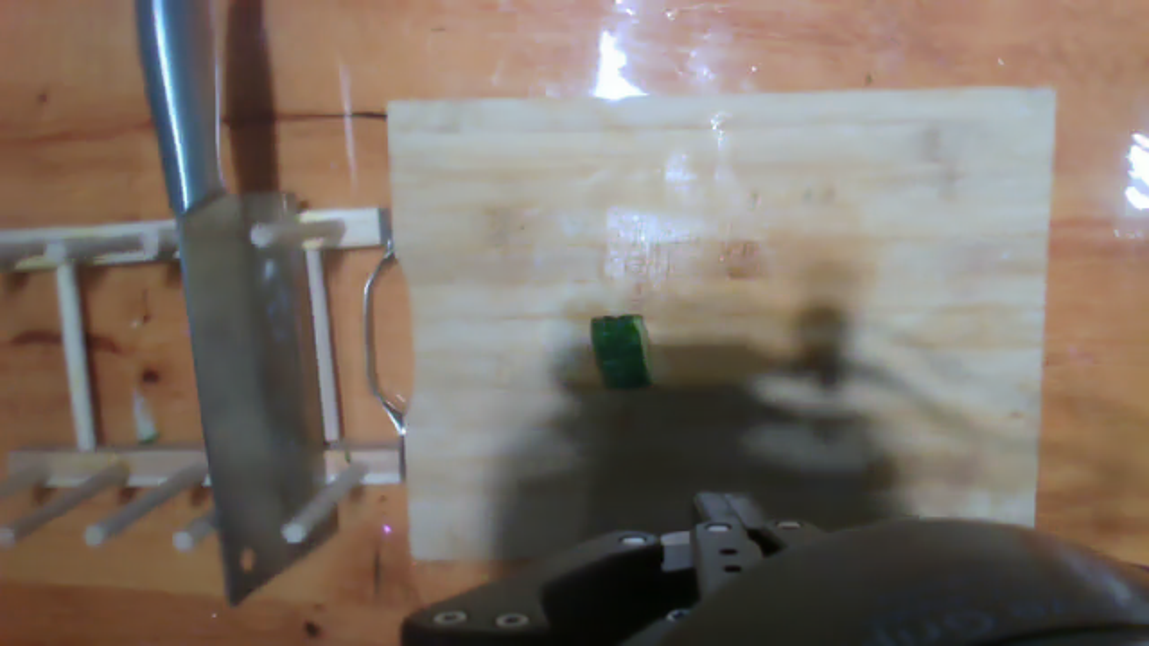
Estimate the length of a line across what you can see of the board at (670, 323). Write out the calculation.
Physical size: about 32.3 cm
Edges: (414, 330), (1044, 315)
Size in pixels = sqrt((1044 - 414)^2 + (330 - 315)^2) = 630 px
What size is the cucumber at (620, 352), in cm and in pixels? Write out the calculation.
Physical size: about 3.5 cm
Edges: (617, 317), (623, 388)
Size in pixels = sqrt((623 - 617)^2 + (388 - 317)^2) = 71 px
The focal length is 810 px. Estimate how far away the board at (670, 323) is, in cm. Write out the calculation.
Distance from the camera = focal length * physical size / size in pixels = 810 * 32.3 / 630 = 41.5 cm
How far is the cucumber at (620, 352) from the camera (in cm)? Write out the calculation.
Distance from the camera = focal length * physical size / size in pixels = 810 * 3.5 / 71 = 39.9 cm
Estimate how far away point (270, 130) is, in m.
0.430
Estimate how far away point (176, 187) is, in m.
0.339
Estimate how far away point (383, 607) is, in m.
0.462
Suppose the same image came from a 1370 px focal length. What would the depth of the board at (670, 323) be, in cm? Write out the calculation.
Distance from the camera = focal length * physical size / size in pixels = 1370 * 32.3 / 630 = 70.2 cm
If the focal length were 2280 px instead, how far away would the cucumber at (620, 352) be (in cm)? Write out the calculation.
Distance from the camera = focal length * physical size / size in pixels = 2280 * 3.5 / 71 = 112.4 cm
